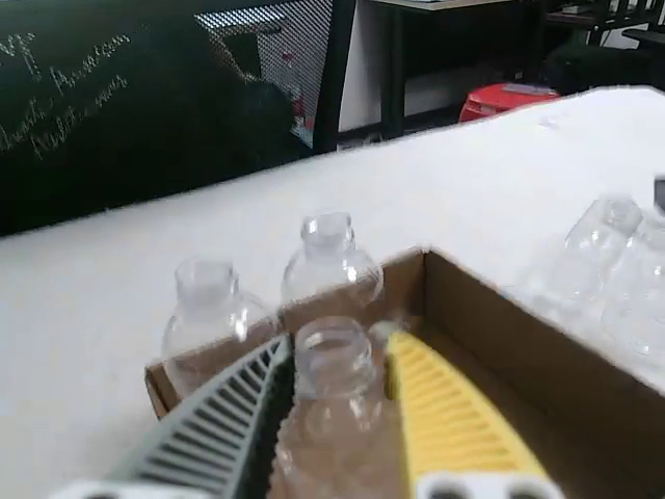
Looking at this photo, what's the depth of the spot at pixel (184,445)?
About 86 millimetres.
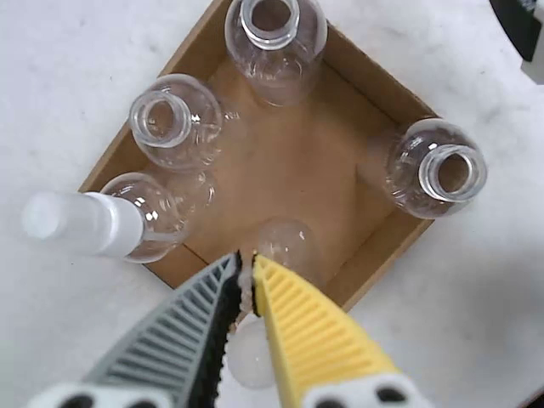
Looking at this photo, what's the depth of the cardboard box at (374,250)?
About 227 millimetres.
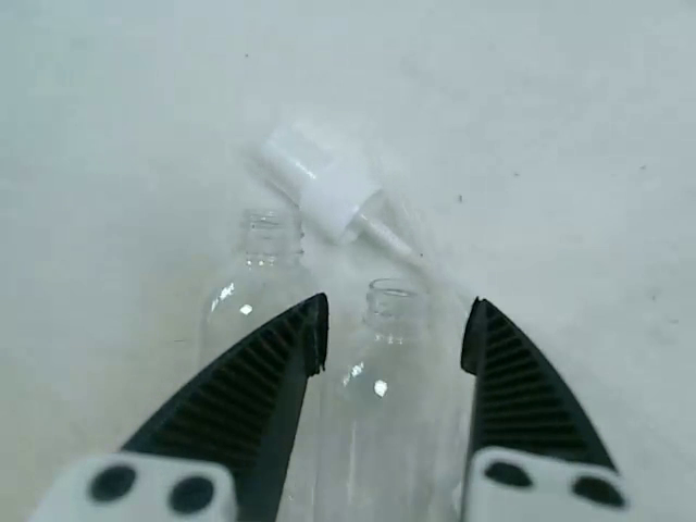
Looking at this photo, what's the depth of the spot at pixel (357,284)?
About 162 millimetres.
